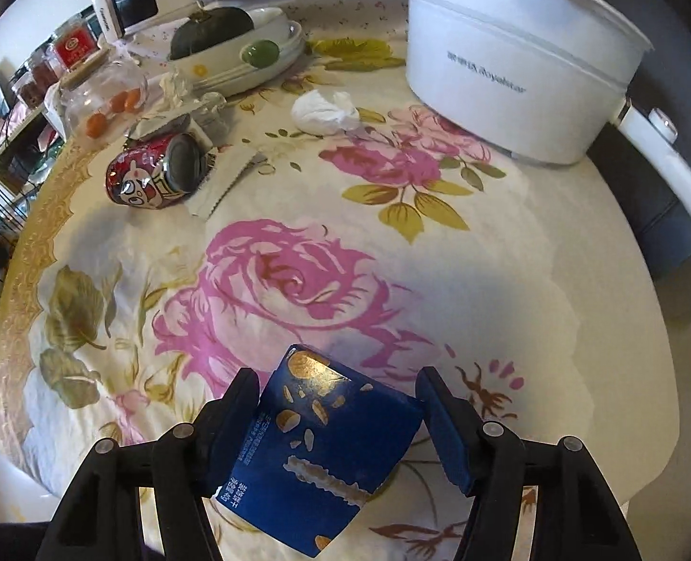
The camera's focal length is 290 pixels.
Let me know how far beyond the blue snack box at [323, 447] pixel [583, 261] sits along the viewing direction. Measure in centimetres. About 8.2 cm.
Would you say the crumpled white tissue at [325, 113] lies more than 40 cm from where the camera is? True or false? False.
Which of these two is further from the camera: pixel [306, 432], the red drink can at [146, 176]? The red drink can at [146, 176].
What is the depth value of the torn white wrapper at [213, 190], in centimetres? About 20.2 cm.
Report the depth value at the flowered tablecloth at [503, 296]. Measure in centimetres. About 16.4 cm.
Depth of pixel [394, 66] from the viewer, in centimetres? About 28.4 cm.
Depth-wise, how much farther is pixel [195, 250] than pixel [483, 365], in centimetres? About 4.2 cm.
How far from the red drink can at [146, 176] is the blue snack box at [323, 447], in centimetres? About 21.6 cm.
